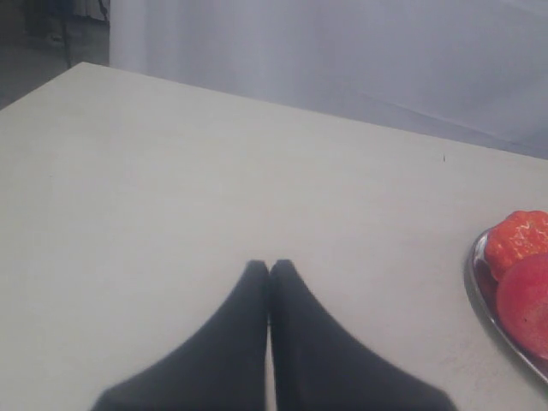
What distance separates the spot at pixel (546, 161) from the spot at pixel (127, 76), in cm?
roughly 67.5 cm
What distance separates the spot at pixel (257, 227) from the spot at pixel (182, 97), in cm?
roughly 30.8 cm
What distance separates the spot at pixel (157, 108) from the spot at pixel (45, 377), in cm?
roughly 39.9 cm
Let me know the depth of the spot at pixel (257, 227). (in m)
I'd say 0.414 m.
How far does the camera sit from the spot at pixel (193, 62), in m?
0.932 m or so.
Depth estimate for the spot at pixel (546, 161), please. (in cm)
Approximately 67.5 cm.
